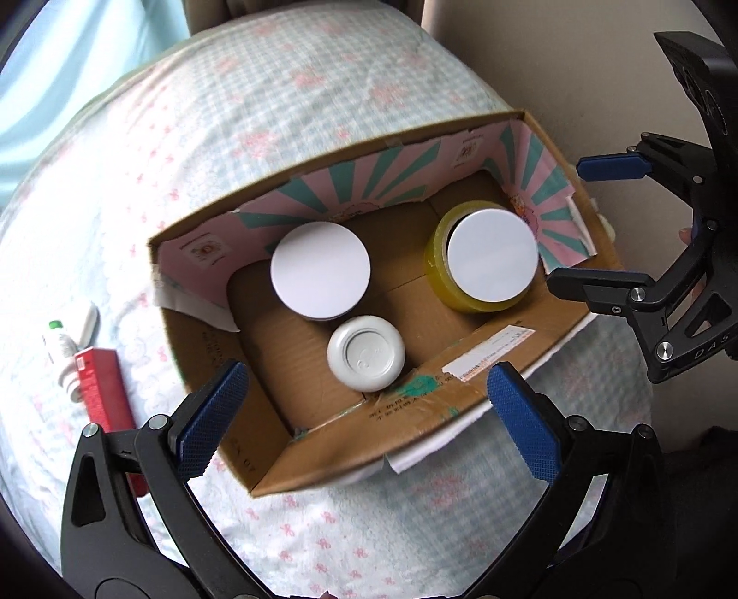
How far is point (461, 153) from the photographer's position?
216mm

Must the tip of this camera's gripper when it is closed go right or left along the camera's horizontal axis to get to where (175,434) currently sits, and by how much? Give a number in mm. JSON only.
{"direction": "left", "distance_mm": 57}

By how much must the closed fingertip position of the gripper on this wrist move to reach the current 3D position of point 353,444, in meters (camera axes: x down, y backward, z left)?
(0.061, -0.017, 0.009)

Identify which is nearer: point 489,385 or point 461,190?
point 489,385

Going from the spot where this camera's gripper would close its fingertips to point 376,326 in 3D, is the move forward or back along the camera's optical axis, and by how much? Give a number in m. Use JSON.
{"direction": "forward", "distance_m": 0.067}

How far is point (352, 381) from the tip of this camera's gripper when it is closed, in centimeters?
6.7

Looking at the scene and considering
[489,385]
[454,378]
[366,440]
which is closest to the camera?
[489,385]

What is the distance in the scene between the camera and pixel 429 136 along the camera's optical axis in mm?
179

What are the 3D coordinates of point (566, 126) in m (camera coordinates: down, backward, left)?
(-0.304, -0.391, -0.382)

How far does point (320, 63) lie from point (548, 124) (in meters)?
0.449

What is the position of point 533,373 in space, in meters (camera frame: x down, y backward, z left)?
(0.090, -0.239, -0.163)

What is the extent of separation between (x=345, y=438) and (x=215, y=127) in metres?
0.354

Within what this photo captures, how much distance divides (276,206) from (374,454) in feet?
0.537

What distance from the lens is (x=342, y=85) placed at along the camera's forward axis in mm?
298

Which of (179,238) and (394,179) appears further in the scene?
(394,179)

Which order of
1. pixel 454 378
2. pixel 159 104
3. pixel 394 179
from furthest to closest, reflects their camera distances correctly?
1. pixel 159 104
2. pixel 394 179
3. pixel 454 378

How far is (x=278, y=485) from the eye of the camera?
124 millimetres

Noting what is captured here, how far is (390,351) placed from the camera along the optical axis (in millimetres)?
195

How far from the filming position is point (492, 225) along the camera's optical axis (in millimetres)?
188

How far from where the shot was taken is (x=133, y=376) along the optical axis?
0.211m

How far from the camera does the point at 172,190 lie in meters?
0.252

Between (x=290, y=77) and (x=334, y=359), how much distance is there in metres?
0.352

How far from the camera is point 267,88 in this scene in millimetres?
290

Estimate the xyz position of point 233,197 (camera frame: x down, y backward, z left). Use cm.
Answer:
(-5.2, -15.4, 8.3)

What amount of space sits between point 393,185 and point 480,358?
14.9cm

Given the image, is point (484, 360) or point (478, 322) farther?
point (478, 322)
